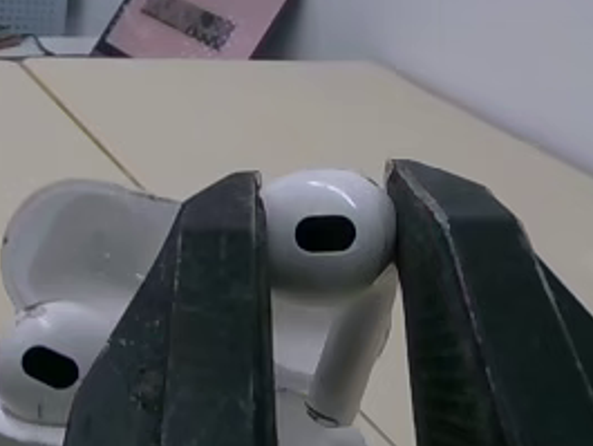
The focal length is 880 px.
Going straight from the surface at (195, 404) to the surface at (162, 308) covers 1.2 centimeters.
Of the surface at (162, 308) and the surface at (81, 299), the one nearer the lens is the surface at (162, 308).
As far as I can tell, the surface at (63, 348) is 10.4 centimeters from the camera.
